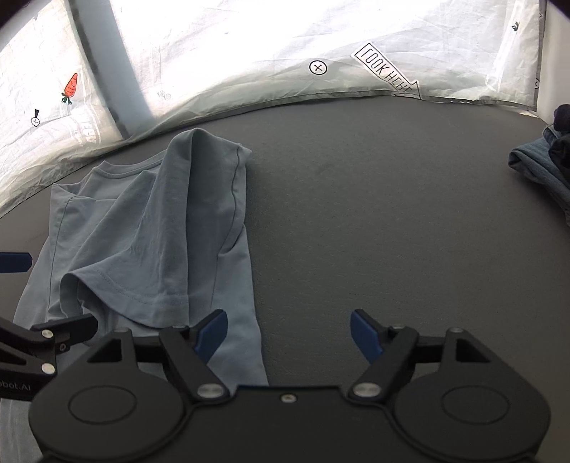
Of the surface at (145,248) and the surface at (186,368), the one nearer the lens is the surface at (186,368).
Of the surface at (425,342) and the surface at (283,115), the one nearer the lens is the surface at (425,342).
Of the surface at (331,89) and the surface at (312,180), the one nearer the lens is the surface at (312,180).
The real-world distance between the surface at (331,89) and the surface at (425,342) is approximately 42.5cm.
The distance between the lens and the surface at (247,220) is 24.9cm.
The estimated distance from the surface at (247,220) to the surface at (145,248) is 9.8cm.
